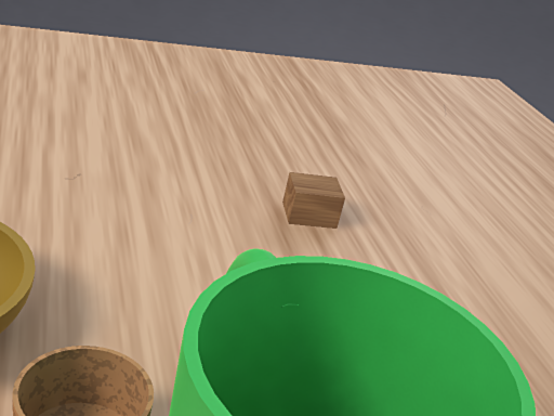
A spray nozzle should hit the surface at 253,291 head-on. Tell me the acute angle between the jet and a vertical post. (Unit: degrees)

90

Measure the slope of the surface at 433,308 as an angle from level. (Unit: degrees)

90

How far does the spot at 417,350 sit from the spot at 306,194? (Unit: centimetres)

18.7

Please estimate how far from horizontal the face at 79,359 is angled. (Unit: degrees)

88

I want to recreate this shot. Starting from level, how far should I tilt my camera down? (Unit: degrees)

29

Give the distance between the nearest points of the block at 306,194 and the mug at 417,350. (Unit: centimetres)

14.0

